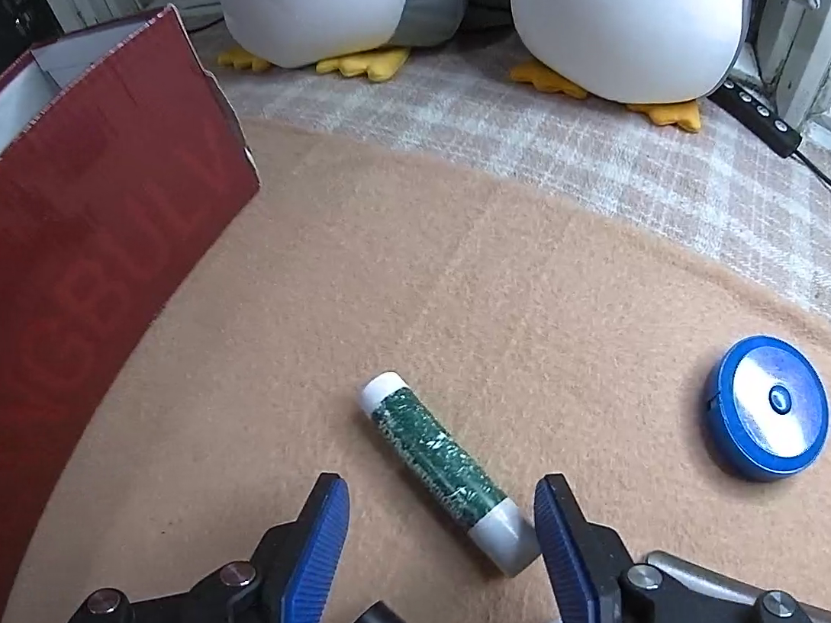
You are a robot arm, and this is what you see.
**Question:** Does the lip balm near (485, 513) measure narrower than 3 cm?
a: Yes b: No
**Answer:** a: Yes

**Question:** To reach the lip balm, which vertical direction in the picture must the box near (49, 227) travel?
a: up b: down
**Answer:** b: down

**Question:** Which side is the box near (49, 227) on compared to the lip balm in the image, right or left?
a: right b: left
**Answer:** b: left

